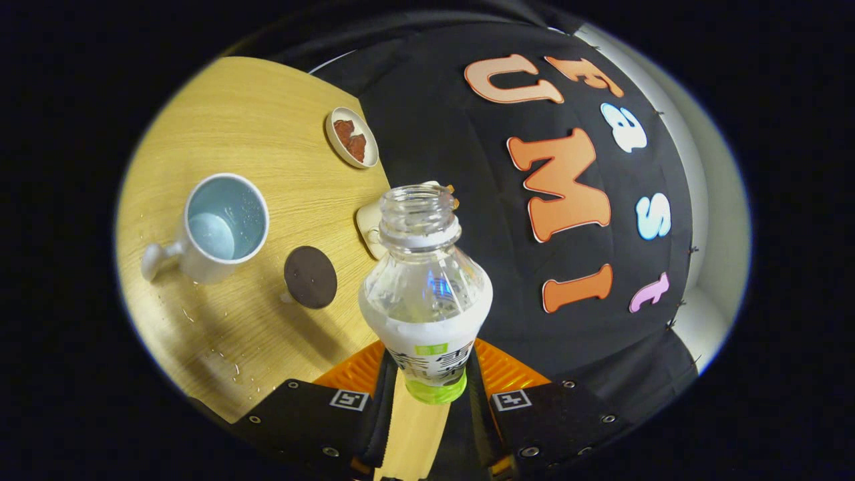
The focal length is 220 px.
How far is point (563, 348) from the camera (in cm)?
69.2
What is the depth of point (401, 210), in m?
0.072
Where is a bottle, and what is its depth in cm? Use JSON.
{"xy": [426, 294], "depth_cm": 8.0}
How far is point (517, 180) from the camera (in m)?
0.547
